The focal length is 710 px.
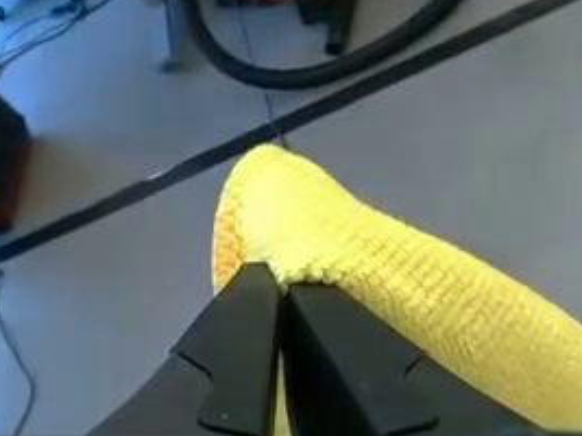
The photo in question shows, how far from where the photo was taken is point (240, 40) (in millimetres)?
2365

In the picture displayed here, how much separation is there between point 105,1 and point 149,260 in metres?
1.513

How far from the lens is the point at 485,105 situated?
1.841 metres

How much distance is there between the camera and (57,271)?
7.061 feet

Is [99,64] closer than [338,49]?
No

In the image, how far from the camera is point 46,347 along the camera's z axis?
1992mm

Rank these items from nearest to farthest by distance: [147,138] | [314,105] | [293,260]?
[293,260], [314,105], [147,138]

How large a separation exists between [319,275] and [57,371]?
6.507ft

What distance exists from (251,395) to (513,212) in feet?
5.433

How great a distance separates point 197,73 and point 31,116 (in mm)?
777

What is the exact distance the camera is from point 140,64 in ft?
8.518

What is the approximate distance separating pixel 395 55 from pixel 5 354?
144.7 centimetres

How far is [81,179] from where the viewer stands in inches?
92.69

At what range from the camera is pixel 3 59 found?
311.8 centimetres

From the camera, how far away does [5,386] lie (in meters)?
1.973

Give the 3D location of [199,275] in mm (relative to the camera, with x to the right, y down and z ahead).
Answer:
(-252, 154, 1909)

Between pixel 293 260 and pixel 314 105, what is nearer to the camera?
pixel 293 260

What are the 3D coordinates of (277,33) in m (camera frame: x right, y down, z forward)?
(-0.048, -0.605, 2.296)

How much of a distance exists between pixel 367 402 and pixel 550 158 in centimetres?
172.8

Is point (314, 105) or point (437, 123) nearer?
point (437, 123)

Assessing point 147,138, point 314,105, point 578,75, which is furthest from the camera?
point 147,138

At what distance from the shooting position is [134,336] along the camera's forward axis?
1885 millimetres

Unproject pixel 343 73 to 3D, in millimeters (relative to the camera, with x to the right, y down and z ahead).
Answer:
(147, -426, 2075)
